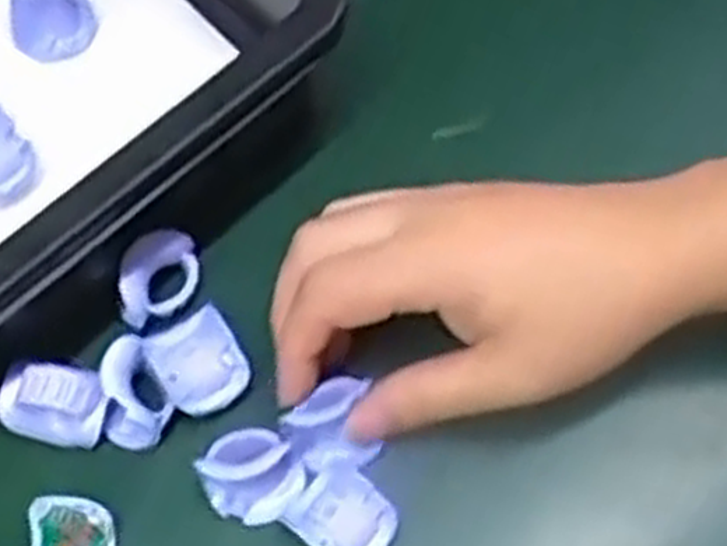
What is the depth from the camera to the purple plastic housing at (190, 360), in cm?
42.6
